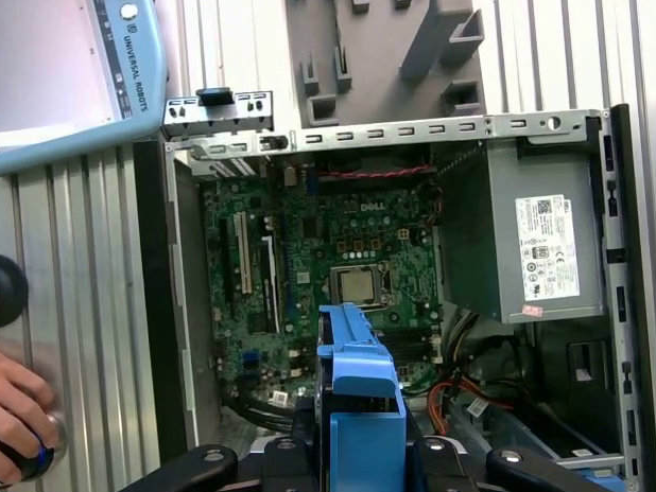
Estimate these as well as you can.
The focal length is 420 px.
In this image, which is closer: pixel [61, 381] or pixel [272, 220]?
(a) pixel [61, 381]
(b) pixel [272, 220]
b
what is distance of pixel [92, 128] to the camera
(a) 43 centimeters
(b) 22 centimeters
a
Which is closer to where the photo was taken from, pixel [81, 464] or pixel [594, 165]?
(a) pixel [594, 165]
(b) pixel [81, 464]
a
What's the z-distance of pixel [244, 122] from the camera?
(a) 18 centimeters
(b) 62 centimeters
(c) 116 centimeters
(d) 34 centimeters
d
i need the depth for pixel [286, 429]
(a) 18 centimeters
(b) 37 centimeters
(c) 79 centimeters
b
